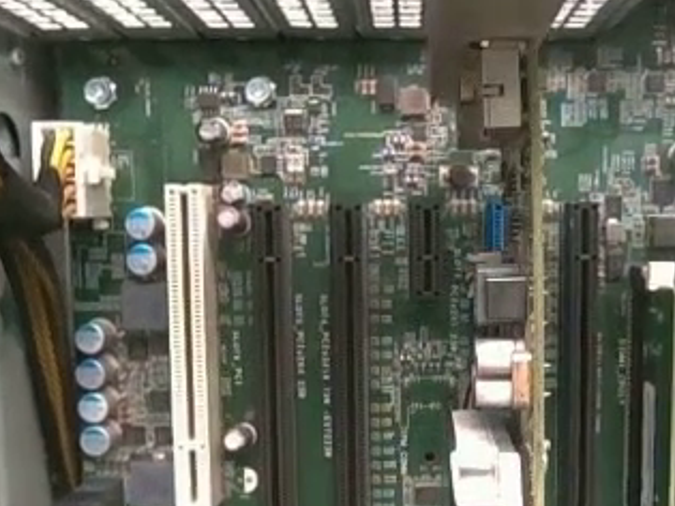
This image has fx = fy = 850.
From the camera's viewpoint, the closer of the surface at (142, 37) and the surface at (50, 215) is the surface at (50, 215).
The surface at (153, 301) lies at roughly 23.0cm from the camera.
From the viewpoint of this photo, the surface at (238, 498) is 23.3cm away.
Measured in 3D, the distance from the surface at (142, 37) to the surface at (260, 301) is 7.5cm.
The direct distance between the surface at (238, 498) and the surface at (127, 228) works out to 7.9cm.
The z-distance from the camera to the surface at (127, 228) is 22.7cm.
